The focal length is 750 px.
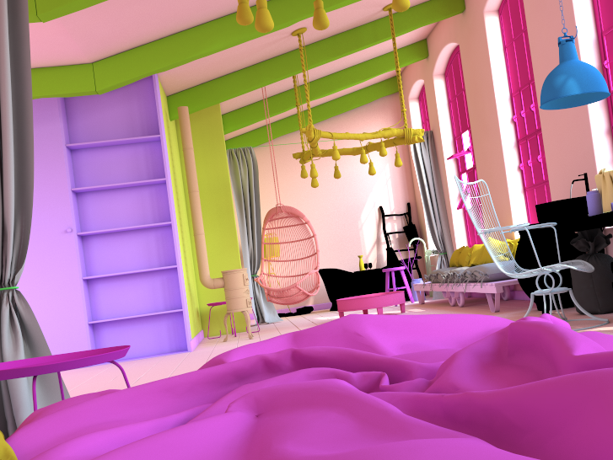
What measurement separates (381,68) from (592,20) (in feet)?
16.9

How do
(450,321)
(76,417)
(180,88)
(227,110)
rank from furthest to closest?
(227,110), (180,88), (450,321), (76,417)

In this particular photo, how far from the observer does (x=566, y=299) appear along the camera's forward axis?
21.9 ft

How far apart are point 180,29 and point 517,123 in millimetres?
4198

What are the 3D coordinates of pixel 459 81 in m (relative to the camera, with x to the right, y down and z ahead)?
(2.29, -2.22, 11.11)

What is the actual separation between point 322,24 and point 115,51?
3.47 meters

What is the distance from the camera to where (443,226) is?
1185 centimetres

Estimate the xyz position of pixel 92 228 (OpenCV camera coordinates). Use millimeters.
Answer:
(-2307, -10, 8262)

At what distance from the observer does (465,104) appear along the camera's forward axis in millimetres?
10984

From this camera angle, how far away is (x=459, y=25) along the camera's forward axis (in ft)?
33.2

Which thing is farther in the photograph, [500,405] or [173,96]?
[173,96]

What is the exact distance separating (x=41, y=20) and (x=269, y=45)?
3.91 m

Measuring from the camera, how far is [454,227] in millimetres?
11615

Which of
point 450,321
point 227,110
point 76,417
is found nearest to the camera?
point 76,417

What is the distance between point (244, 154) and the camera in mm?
11824

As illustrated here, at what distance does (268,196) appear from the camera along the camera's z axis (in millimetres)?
13681

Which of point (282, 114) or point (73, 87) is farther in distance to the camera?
point (282, 114)

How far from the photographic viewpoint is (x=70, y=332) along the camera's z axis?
792cm

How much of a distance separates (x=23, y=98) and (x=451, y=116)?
8.90 m

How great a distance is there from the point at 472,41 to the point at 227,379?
29.0 feet

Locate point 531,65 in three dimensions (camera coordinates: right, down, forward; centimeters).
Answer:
(257, -188, 844)

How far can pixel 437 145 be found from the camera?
39.3 feet

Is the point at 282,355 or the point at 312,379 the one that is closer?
the point at 312,379
